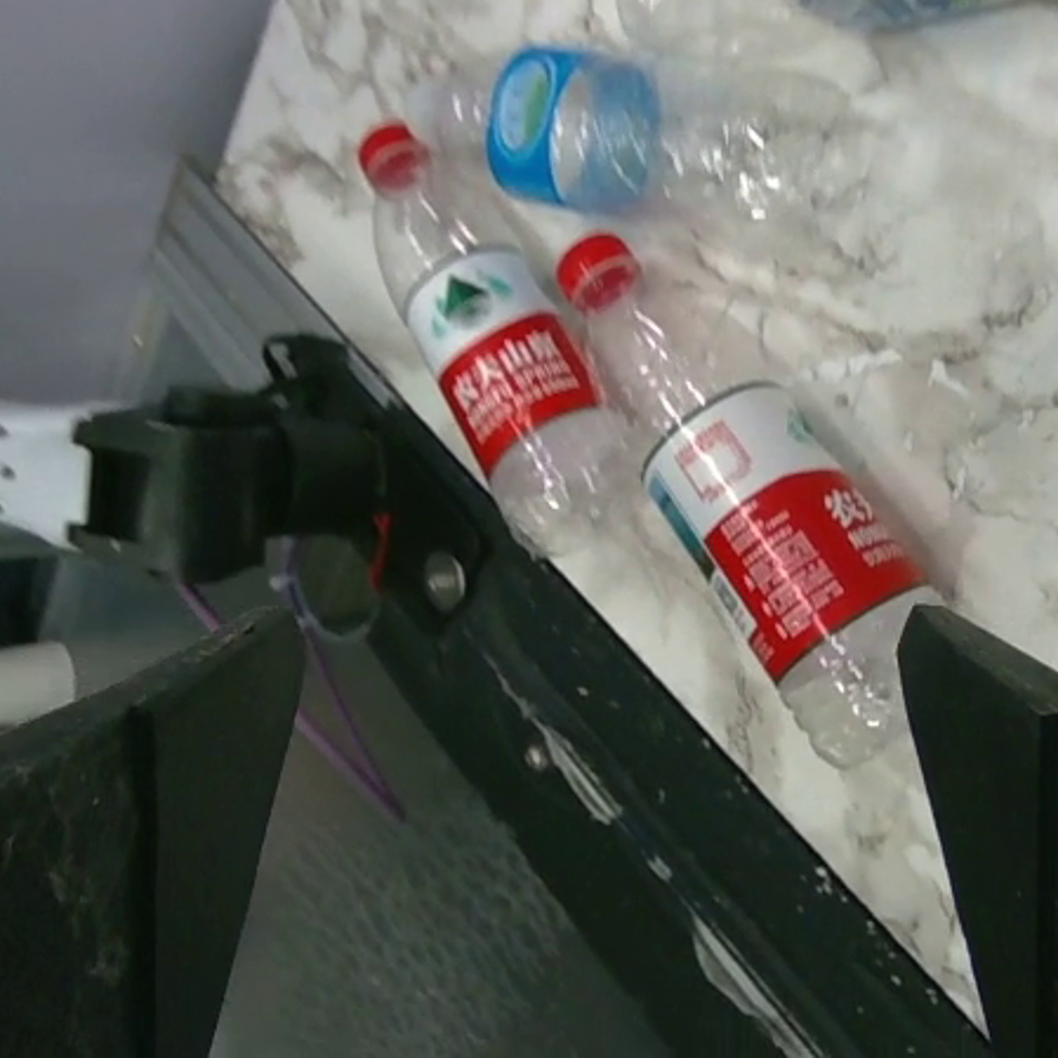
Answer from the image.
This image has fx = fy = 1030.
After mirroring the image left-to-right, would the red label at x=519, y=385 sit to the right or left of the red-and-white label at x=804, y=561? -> right
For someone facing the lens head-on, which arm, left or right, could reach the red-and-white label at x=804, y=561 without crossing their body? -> left
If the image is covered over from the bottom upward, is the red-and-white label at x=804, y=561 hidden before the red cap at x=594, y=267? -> yes
